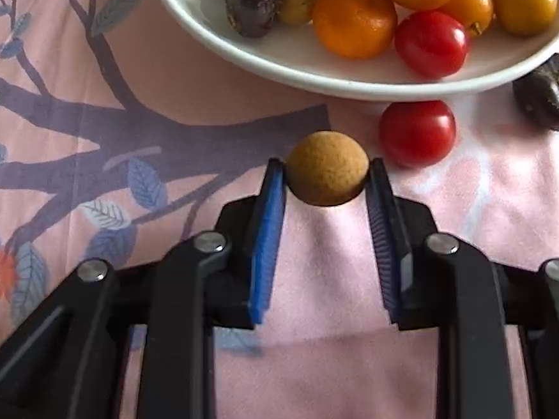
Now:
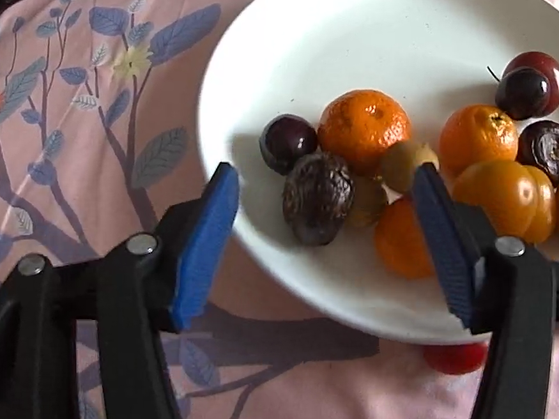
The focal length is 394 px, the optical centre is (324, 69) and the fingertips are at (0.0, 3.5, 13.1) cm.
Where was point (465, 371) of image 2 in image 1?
[430, 160]
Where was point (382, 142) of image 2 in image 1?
out of view
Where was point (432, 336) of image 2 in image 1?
[381, 89]
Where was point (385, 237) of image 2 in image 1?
[322, 15]
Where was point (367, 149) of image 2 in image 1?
out of view
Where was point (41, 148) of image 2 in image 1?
[10, 31]
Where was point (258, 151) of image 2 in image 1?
out of view
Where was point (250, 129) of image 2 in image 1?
out of view
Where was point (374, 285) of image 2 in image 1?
[317, 63]
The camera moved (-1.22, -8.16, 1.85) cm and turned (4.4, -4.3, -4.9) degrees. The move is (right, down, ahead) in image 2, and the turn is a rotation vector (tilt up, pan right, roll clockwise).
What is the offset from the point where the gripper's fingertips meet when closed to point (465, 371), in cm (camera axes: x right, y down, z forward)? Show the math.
In image 1: (430, 160)
Lens distortion: too large to triangulate
Depth by eye ≈ 12.5 cm
Right of the camera ≈ 6.1 cm
Down from the camera ≈ 13.1 cm
Offset = (right, down, depth) − fingertips = (6.1, 13.1, 12.5) − (0.0, 3.5, 13.1) = (6.1, 9.6, -0.6) cm
Would closing now pinch that exact spot? no
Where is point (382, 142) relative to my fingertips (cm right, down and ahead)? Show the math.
In image 1: out of view, so can't triangulate
Depth by eye ≈ 17.6 cm
Right of the camera ≈ 2.7 cm
Down from the camera ≈ 3.4 cm
Offset = (right, down, depth) − fingertips = (2.7, 3.4, 17.6) − (0.0, 3.5, 13.1) = (2.7, -0.1, 4.5) cm
Would closing now pinch that exact spot? no
